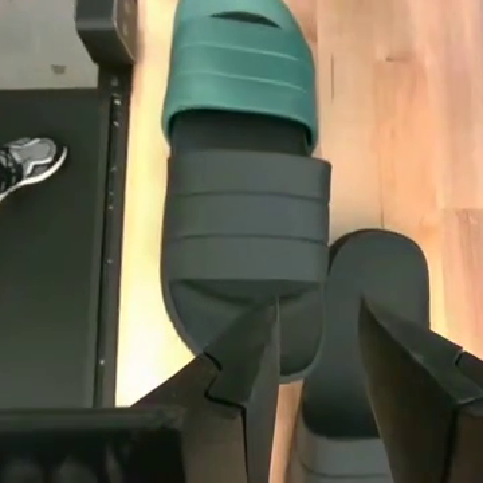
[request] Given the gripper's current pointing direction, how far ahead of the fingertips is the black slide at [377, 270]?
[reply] Approx. 7in.
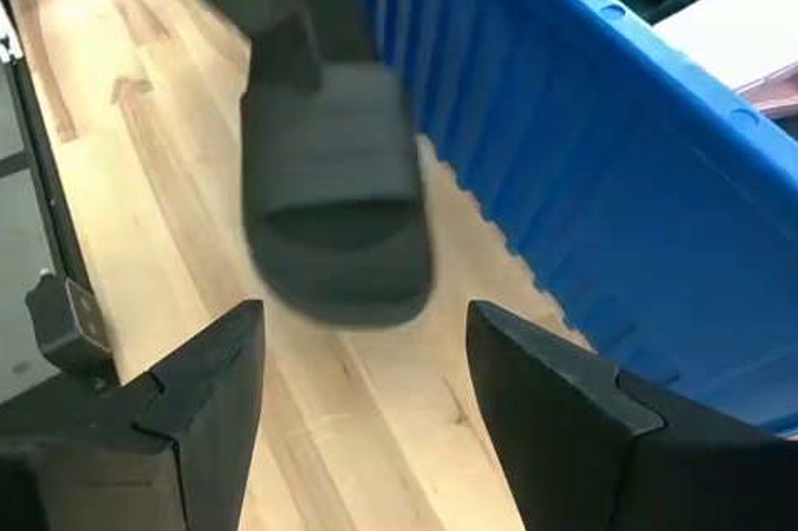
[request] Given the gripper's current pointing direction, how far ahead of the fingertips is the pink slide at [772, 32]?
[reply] Approx. 12in.
